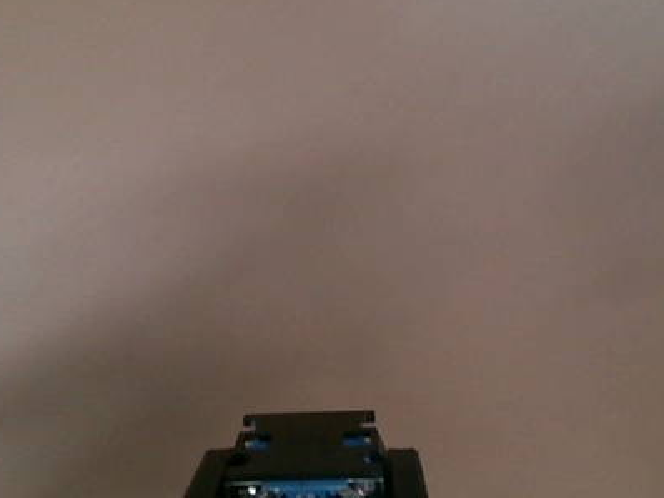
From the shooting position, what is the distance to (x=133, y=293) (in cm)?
38.6

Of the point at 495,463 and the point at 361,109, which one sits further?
the point at 495,463

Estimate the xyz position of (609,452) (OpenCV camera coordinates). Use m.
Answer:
(0.169, 0.124, 0.385)

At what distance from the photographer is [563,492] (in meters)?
0.40

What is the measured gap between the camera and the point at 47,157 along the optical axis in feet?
1.21

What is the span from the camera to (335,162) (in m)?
0.35

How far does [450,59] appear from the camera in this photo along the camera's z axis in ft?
1.10

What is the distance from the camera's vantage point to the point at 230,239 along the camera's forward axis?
14.63 inches

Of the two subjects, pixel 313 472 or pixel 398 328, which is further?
pixel 398 328

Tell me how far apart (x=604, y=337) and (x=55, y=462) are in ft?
1.16

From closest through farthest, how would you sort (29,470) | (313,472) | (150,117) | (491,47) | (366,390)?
(313,472), (491,47), (150,117), (366,390), (29,470)

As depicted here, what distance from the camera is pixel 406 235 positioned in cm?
36.2

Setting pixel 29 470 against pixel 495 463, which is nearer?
pixel 495 463

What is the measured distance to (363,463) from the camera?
133 mm

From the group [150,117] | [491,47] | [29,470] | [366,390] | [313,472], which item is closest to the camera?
[313,472]

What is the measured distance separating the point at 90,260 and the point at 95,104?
9.1 centimetres

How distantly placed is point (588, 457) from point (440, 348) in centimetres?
11.6

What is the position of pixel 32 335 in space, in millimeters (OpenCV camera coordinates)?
(-183, 53, 398)

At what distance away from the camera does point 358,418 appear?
155 millimetres

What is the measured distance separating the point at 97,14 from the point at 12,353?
0.21 meters

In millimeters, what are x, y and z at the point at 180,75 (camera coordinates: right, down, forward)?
(-82, -93, 350)

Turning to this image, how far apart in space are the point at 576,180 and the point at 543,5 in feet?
0.30

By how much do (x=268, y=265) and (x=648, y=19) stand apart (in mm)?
241
